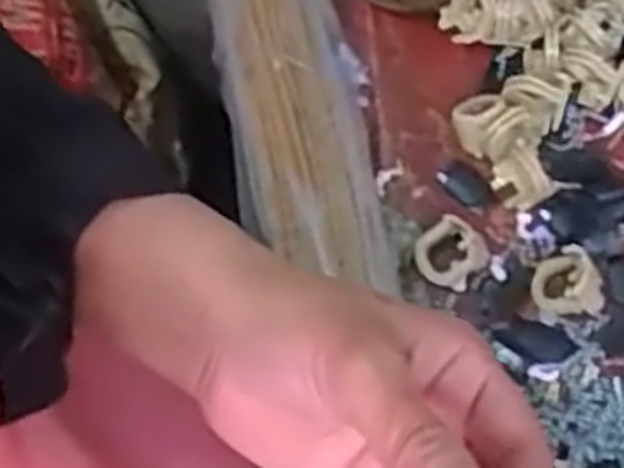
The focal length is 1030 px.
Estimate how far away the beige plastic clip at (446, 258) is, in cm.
37.9
